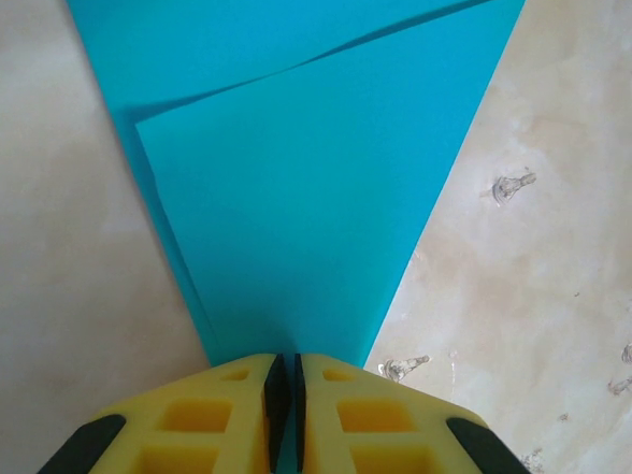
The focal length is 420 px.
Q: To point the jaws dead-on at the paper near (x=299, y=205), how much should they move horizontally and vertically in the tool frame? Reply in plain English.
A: Move 0.3 cm right and 3.5 cm up.
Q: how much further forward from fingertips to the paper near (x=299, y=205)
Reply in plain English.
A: Still 1.2 cm.
